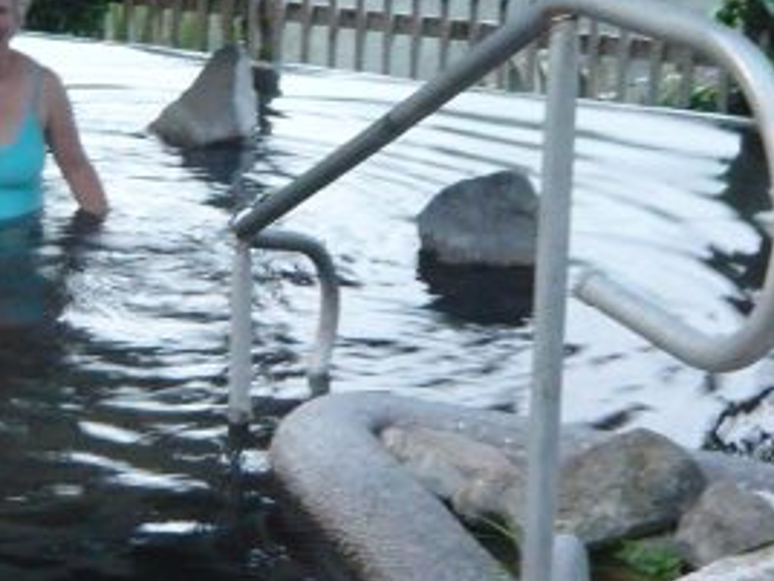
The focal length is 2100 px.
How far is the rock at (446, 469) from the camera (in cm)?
423.8
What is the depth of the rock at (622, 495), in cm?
393.9
